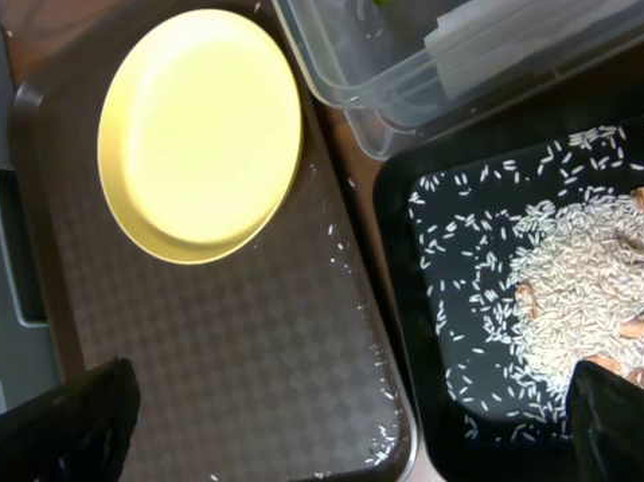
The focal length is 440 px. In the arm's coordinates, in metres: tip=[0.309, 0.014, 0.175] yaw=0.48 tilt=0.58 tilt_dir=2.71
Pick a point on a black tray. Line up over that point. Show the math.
Black tray: at (468, 459)
Going straight down, the gripper lands at: (462, 303)
Error right in the picture ~ 0.005 m
Error up in the picture ~ -0.092 m
Picture right, in the arm's axes = (cos(yaw), sin(yaw)) = (cos(0.48), sin(0.48)) = (0.887, 0.462)
Picture up, in the arm's axes = (-sin(yaw), cos(yaw)) = (-0.462, 0.887)
Move = error right * picture right + error up * picture up = 0.005 * (0.887, 0.462) + (-0.092) * (-0.462, 0.887) = (0.047, -0.079) m
New position = tip + move = (0.309, 0.014) + (0.047, -0.079) = (0.356, -0.065) m
Distance to move = sqrt(0.047**2 + (-0.079)**2) = 0.092 m
Lined up before moving (within 0.02 m)? 0.092 >= 0.02, so no
